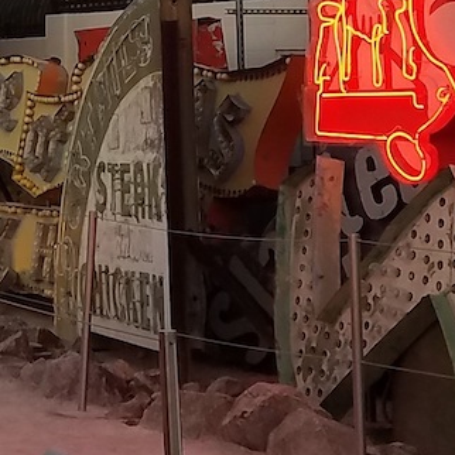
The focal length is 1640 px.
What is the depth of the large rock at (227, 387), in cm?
1133.6
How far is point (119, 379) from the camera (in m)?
11.859
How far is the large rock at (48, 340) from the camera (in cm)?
1406.2
